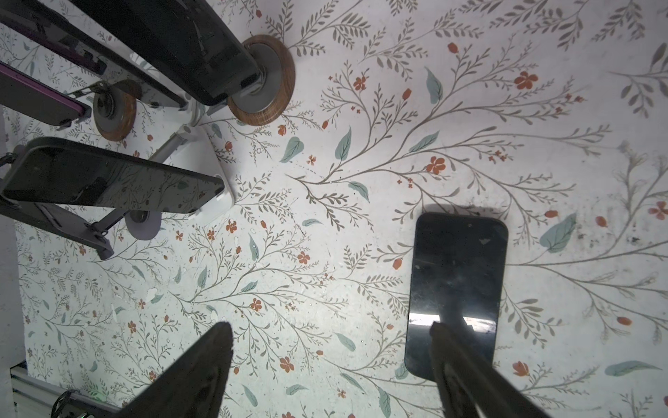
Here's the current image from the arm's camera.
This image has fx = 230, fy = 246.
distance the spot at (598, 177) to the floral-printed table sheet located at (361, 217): 18.5 cm.
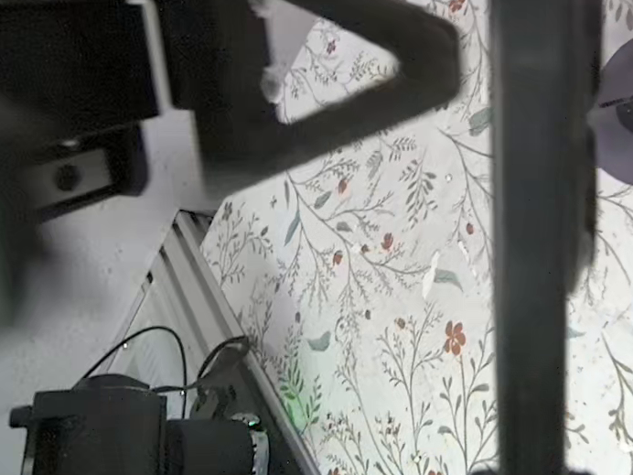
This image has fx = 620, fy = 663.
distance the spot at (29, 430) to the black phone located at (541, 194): 42.6 cm.
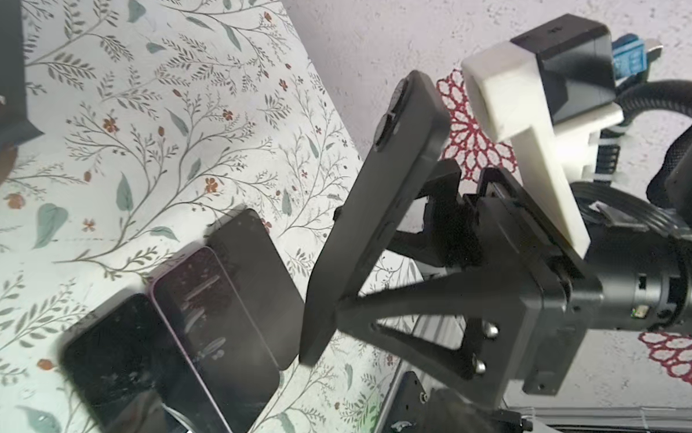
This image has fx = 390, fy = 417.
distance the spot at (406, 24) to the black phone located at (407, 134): 48.9 cm.
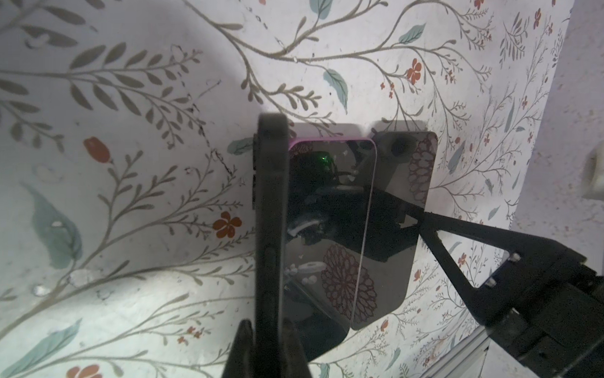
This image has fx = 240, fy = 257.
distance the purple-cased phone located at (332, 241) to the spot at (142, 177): 11.2 cm.
